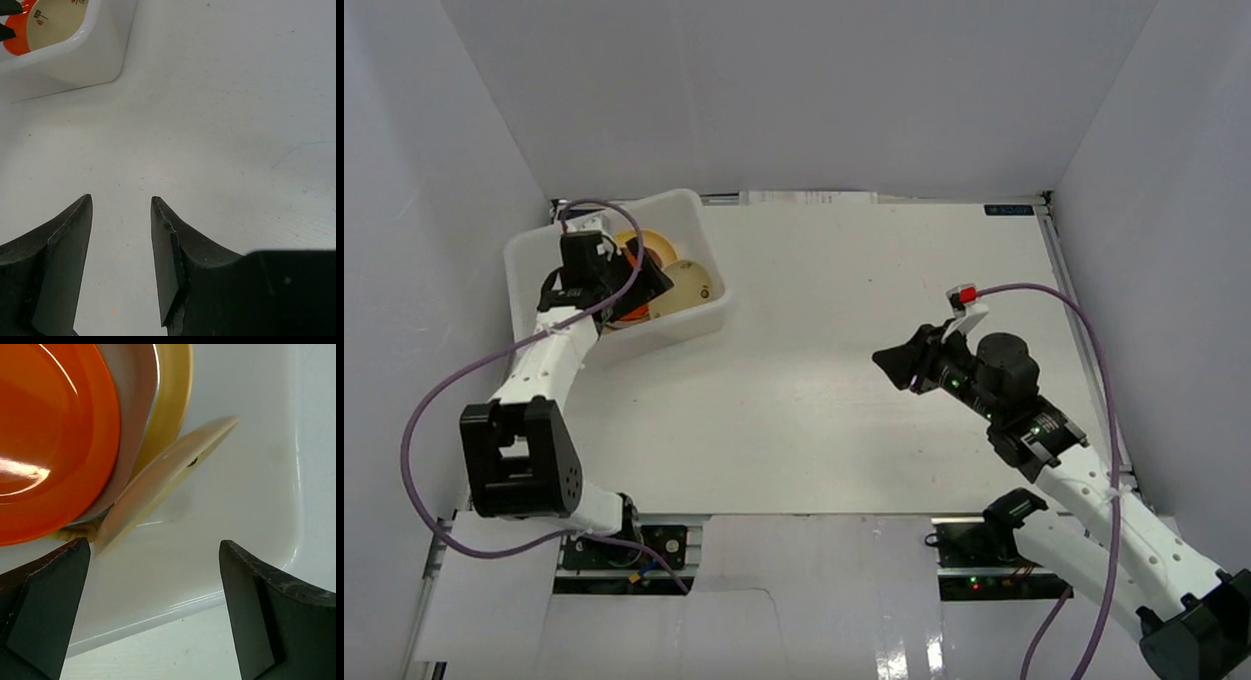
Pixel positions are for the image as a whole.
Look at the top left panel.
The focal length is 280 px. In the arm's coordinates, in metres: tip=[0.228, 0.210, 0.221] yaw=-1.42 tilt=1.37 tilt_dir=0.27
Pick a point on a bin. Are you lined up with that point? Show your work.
Bin: pixel (63, 63)
Where the gripper would land if lowered straight down: (216, 255)
Error right in the image ≈ -0.178 m
Error up in the image ≈ 0.293 m
Image right, in the arm's axes = (cos(yaw), sin(yaw)) = (cos(-1.42), sin(-1.42)) = (0.150, -0.989)
Image up, in the arm's axes = (-sin(yaw), cos(yaw)) = (0.989, 0.150)
Move = error right × image right + error up × image up = -0.178 × (0.150, -0.989) + 0.293 × (0.989, 0.150) = (0.263, 0.220) m
Goal = tip + move = (0.228, 0.210) + (0.263, 0.220) = (0.491, 0.430) m
Distance to move = √(0.263² + 0.220²) = 0.343 m
Lined up (within 0.02 m)? 0.343 ≥ 0.02, so no
